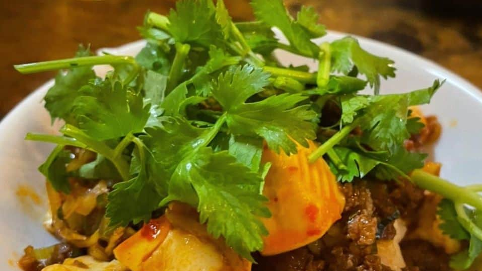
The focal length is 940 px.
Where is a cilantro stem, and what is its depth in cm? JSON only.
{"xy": [75, 63], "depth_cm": 33.1}
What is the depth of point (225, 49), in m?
0.33
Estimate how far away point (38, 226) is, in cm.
33.3
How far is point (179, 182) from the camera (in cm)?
29.8
